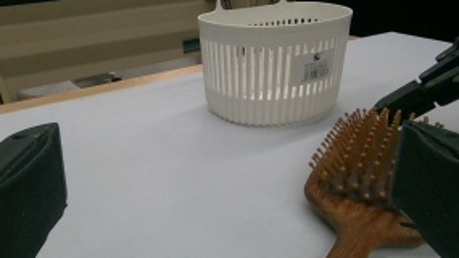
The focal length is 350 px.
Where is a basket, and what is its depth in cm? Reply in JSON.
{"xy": [274, 45], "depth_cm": 30.7}
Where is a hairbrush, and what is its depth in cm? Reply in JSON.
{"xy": [355, 158], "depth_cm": 23.3}
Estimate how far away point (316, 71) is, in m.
0.329
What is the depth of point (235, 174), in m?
0.279
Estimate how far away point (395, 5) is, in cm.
113.7
